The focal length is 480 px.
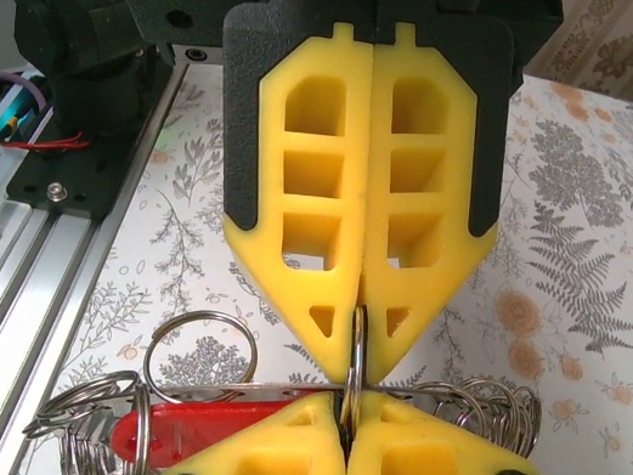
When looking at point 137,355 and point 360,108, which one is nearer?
point 360,108

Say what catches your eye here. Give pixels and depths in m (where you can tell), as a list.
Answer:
- keyring [357,340]
- red tag [190,425]: 0.113 m

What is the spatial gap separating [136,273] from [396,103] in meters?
0.294

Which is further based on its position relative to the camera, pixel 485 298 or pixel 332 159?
pixel 485 298

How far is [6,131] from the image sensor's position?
382mm

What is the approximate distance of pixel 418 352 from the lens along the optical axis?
1.132 ft

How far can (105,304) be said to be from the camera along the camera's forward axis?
32.3 cm

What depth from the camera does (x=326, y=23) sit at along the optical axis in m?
0.082

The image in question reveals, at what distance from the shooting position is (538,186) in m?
0.477

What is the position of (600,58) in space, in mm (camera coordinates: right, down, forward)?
(406, -255, 654)

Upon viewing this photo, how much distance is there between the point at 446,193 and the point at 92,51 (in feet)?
0.981

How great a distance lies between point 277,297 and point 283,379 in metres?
0.245

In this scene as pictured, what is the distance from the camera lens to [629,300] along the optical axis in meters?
0.413

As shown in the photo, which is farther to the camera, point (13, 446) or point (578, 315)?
point (578, 315)

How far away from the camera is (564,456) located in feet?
1.049

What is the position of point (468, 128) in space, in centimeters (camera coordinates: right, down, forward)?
(2.8, -2.0, 8.5)

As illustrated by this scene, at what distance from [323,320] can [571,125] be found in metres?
0.574

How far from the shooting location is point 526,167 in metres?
0.490
